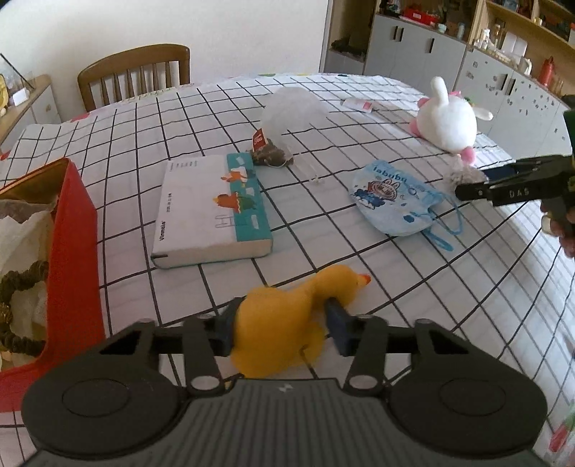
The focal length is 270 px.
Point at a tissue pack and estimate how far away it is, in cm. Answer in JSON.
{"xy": [212, 208], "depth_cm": 19.4}
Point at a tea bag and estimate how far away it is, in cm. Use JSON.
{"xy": [270, 154], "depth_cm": 26.1}
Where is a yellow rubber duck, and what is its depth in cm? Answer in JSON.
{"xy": [287, 316], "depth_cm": 12.8}
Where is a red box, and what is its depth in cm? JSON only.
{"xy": [72, 259], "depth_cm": 13.1}
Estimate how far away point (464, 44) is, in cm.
126.0
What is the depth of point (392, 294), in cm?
18.4
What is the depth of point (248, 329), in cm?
11.9
